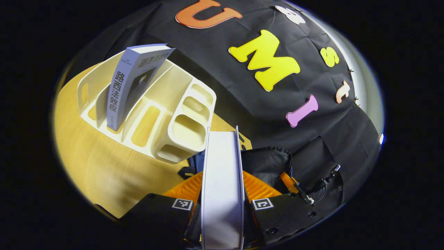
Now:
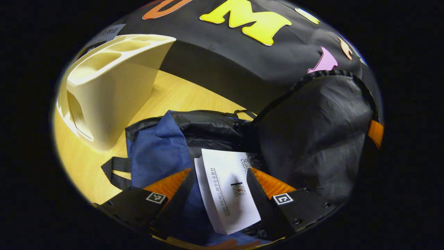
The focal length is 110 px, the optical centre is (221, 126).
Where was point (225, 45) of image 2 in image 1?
[238, 87]
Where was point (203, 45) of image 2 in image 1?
[222, 83]
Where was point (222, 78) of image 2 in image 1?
[226, 109]
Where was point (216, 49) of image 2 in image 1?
[230, 89]
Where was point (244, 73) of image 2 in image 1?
[242, 109]
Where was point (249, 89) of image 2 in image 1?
[242, 119]
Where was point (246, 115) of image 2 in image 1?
hidden
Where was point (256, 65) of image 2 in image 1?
[252, 106]
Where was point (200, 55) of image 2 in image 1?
[218, 90]
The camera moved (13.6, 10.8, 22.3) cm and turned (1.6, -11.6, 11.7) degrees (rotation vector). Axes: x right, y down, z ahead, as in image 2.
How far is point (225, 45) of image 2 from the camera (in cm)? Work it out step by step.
Match in image 1: (238, 87)
Lens distortion: too large to triangulate
Estimated depth ≈ 31.3 cm
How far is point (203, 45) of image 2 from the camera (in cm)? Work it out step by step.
Match in image 1: (222, 83)
Lens distortion: too large to triangulate
Estimated depth ≈ 31.0 cm
